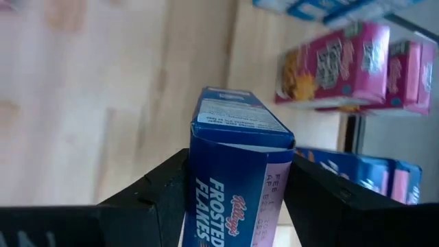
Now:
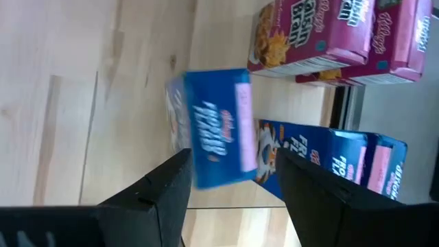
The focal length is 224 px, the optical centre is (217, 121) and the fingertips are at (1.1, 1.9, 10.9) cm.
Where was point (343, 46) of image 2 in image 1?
[365, 91]
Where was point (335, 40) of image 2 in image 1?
[359, 86]
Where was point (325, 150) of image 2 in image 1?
[354, 174]
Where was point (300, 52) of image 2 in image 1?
[327, 93]
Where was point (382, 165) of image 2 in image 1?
[401, 187]
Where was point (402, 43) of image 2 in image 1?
[411, 85]
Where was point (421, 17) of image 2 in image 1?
[426, 63]
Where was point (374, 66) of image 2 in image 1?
[389, 103]
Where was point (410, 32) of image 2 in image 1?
[418, 77]
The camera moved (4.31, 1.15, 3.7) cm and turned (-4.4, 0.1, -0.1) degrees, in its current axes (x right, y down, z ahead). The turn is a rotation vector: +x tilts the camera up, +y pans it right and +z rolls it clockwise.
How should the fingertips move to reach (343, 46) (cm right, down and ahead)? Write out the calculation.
Match in image 1: (365, 91)
Lens distortion: small
With the camera's turn undone = (365, 91) rotated by (4.4, -0.1, 0.1) degrees = (366, 74)
Disparity in y = 74 − 46 = 28 px
Pixels from centre = 74 − 121 = -47 px
Depth = (focal length × move down − pixels from centre × move ahead) / disparity = (224 × 1.15 − (-47) × 3.7) / 28 = (257.6 − (-173.9)) / 28 = 431.5 / 28 = 15.4 cm
Right of the camera = (x − centre x) × depth / focal length = (343 − 217) × 15.4 / 224 = 8.7 cm
Down from the camera = (y − centre y) × depth / focal length = (46 − 121) × 15.4 / 224 = -5.2 cm
From the fingertips = (right, down, depth) − fingertips = (8.7, -5.2, 15.4) − (1.1, 1.9, 10.9) = (7.6, -7.1, 4.5) cm
Is that point where the fingertips would close? no
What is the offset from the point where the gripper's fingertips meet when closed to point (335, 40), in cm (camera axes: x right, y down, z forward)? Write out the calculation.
Match in image 1: (359, 86)
Lens distortion: small
With the camera's turn undone = (359, 86) rotated by (4.4, -0.1, 0.1) degrees = (361, 68)
Disparity in y = 68 − 40 = 28 px
Pixels from centre = 68 − 121 = -53 px
Depth = (focal length × move down − pixels from centre × move ahead) / disparity = (224 × 1.15 − (-53) × 3.7) / 28 = (257.6 − (-196.1)) / 28 = 453.7 / 28 = 16.2 cm
Right of the camera = (x − centre x) × depth / focal length = (335 − 217) × 16.2 / 224 = 8.5 cm
Down from the camera = (y − centre y) × depth / focal length = (40 − 121) × 16.2 / 224 = -5.9 cm
From the fingertips = (right, down, depth) − fingertips = (8.5, -5.9, 16.2) − (1.1, 1.9, 10.9) = (7.4, -7.8, 5.3) cm
Is that point where the fingertips would close? no
